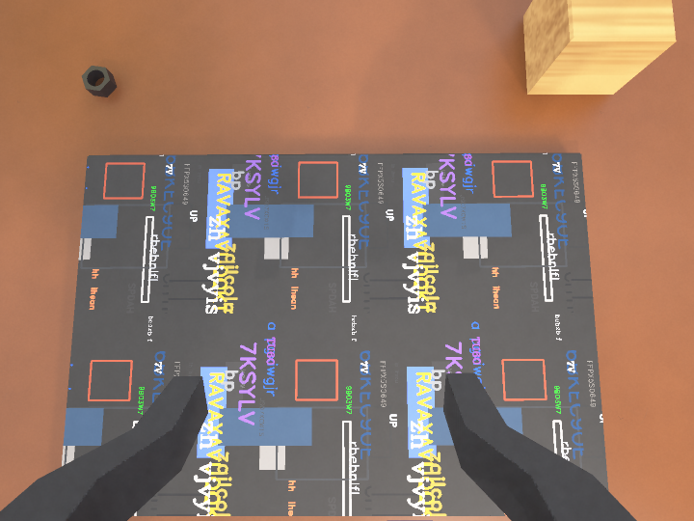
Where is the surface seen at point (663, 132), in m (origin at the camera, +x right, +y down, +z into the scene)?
(0.161, -0.065, 0.211)

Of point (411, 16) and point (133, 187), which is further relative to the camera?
point (411, 16)

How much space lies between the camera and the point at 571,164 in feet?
0.652

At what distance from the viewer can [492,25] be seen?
8.62 inches

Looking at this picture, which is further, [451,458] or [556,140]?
[556,140]

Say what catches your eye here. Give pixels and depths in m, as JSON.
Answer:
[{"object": "book", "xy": [334, 321], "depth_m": 0.190}, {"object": "nut", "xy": [94, 76], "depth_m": 0.213}, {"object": "block", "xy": [593, 43], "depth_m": 0.173}]

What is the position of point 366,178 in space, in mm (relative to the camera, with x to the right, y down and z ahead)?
(9, -40, 199)

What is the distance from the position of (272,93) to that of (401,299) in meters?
0.125

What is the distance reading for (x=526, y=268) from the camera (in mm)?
192

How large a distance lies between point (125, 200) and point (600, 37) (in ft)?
0.725

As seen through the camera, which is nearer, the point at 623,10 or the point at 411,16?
the point at 623,10

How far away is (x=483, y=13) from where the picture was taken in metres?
0.220

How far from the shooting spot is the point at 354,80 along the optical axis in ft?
0.706

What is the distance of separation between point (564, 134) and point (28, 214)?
0.895ft

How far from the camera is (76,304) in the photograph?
0.191 m

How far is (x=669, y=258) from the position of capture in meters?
0.202

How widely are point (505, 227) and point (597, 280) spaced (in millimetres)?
53

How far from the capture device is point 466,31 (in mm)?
219
